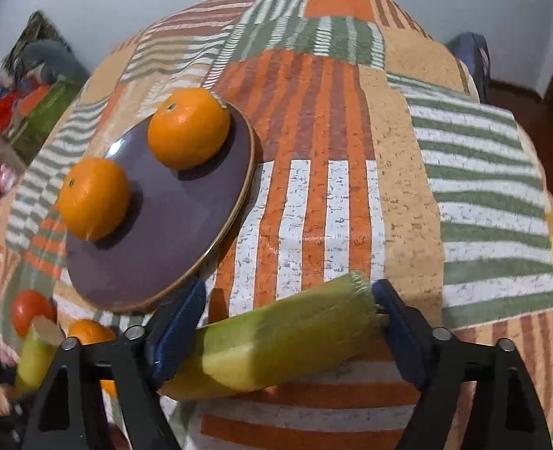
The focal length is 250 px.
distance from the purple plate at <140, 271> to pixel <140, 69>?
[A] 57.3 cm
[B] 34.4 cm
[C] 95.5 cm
[B]
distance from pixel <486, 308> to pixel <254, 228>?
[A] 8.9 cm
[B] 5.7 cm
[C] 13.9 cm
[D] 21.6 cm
[C]
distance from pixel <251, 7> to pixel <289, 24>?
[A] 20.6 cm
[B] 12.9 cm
[B]
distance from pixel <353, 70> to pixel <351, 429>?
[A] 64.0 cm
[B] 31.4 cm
[B]
